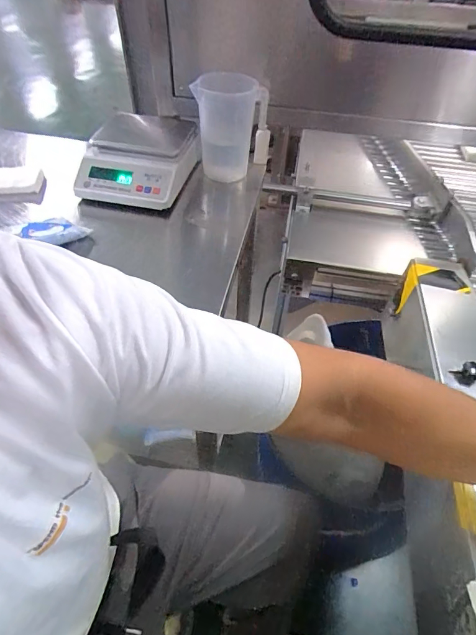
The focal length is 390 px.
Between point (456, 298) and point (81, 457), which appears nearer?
point (81, 457)

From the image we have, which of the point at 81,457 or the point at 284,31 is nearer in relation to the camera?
the point at 81,457

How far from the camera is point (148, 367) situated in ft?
0.799

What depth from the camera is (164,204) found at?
683 mm

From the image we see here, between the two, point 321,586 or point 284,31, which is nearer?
point 284,31

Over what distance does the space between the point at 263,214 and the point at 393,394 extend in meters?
1.730

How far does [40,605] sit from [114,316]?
22.0 cm

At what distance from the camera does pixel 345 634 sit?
947 mm

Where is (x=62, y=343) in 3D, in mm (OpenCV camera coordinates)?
(-95, 14, 209)

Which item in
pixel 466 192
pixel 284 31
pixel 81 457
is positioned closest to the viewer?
pixel 81 457

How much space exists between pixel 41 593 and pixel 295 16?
2.664 feet

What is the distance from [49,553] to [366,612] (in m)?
1.053

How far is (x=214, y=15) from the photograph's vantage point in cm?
74.3

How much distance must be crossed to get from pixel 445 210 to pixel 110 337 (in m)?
0.734

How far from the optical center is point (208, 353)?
0.266 m

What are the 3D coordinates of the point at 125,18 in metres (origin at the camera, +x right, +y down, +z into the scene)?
(-0.414, -1.104, 1.428)

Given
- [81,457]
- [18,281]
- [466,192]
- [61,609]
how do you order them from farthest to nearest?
[466,192]
[61,609]
[81,457]
[18,281]

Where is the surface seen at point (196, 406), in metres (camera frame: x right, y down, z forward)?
(-0.030, 0.062, 0.273)

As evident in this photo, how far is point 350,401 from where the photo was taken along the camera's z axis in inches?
12.74

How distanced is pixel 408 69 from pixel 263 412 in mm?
719

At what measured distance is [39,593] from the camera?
266 millimetres

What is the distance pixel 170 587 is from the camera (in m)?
0.534

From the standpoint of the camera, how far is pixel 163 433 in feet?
3.334
